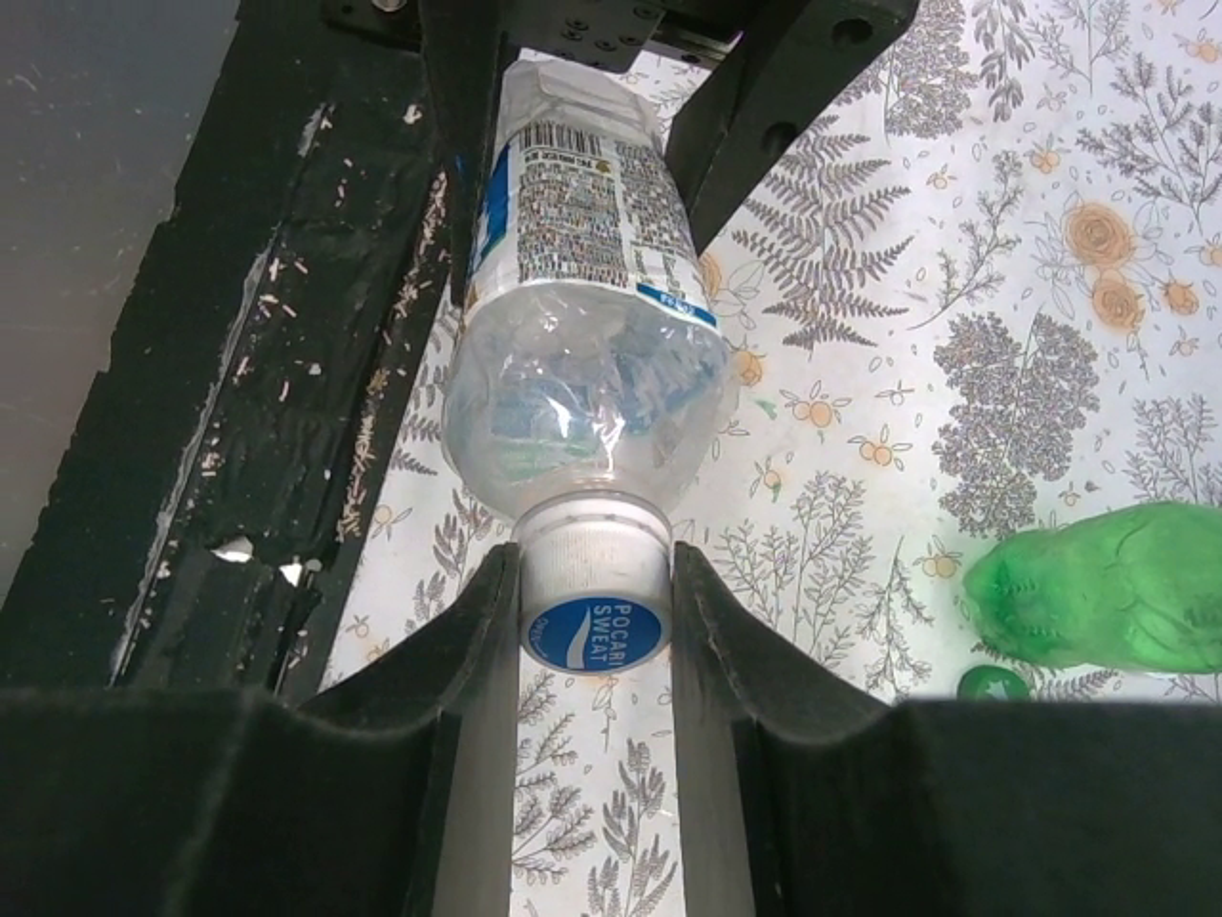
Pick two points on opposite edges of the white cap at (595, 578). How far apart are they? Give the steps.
Physical span ~ 3.5 cm
Endpoints: (589, 494), (602, 673)
Span in the image = sqrt((602 - 589)**2 + (673 - 494)**2) = 179 px
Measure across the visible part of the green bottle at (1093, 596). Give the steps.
Physical span ~ 5.6 cm
Endpoints: (1093, 518), (1093, 663)
Span in the image = 663 - 518 = 145 px
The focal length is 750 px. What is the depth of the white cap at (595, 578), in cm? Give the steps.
Depth = focal length * physical span / span in the image = 750 * 3.5 / 179 = 14.7 cm
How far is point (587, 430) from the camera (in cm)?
15.0
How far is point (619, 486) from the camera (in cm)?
14.8
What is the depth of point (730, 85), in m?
0.182
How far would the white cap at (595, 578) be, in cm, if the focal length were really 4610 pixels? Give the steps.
Depth = focal length * physical span / span in the image = 4610 * 3.5 / 179 = 90.1 cm
